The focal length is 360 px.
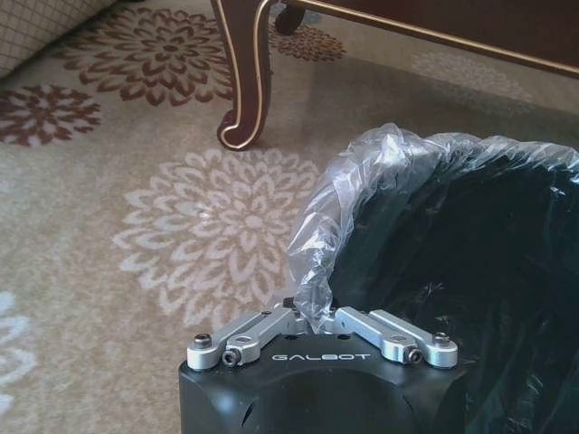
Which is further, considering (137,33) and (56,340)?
(137,33)

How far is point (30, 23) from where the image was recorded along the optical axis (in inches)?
29.18

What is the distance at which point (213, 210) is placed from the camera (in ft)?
2.11

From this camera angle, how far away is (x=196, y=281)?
1.776 feet

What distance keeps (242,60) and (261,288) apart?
39.6 centimetres

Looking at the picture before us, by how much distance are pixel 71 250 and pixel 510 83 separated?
151.4 centimetres

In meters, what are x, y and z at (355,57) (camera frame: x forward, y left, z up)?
(1.212, -0.216, 0.566)

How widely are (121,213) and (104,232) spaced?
0.149ft

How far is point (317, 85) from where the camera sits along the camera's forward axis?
1.03 m

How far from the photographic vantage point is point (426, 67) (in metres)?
1.28

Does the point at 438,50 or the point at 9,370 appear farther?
the point at 438,50

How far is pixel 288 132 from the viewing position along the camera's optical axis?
2.771ft

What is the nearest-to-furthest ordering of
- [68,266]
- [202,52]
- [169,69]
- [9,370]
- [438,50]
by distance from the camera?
[9,370]
[68,266]
[169,69]
[202,52]
[438,50]

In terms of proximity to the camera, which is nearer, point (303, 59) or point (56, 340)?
point (56, 340)

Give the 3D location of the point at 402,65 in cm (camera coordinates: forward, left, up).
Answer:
(124.8, -38.8, 55.5)

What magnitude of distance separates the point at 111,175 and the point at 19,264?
0.21 m

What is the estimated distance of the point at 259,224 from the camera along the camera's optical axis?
64.0cm

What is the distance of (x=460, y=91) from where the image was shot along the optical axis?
3.922 feet

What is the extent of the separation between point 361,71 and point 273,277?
0.85 meters

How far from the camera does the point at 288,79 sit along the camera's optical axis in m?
1.02

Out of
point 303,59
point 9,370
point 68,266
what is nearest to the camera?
point 9,370

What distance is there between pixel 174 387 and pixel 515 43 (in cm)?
69.6

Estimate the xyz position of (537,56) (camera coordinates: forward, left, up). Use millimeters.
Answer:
(557, -387, 263)
